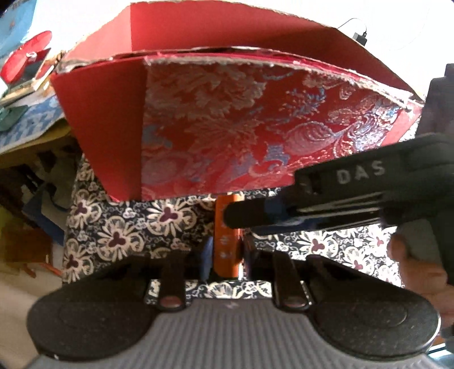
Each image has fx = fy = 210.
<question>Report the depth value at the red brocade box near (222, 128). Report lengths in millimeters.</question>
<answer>119 millimetres</answer>
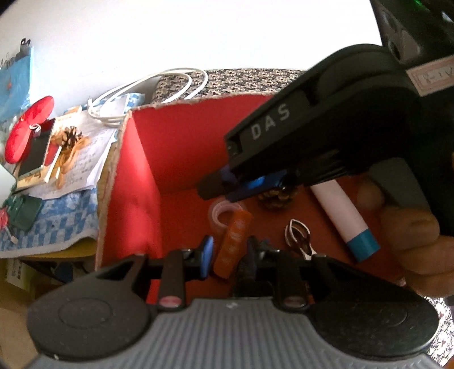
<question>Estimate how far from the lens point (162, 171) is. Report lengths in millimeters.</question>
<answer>233 millimetres</answer>
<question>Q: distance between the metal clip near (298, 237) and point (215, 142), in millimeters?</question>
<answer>136 millimetres</answer>
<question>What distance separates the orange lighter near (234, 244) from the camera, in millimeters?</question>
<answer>212 millimetres</answer>
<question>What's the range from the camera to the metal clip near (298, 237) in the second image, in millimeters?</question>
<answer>219 millimetres</answer>
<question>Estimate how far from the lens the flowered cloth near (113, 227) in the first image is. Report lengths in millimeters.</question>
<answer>158 millimetres</answer>
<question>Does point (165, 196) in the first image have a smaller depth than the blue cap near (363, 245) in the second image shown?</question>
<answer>yes</answer>
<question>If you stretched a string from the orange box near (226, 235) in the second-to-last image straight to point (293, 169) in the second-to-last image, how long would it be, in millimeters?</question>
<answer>85 millimetres</answer>
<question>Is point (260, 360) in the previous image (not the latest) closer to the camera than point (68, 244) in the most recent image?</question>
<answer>yes</answer>
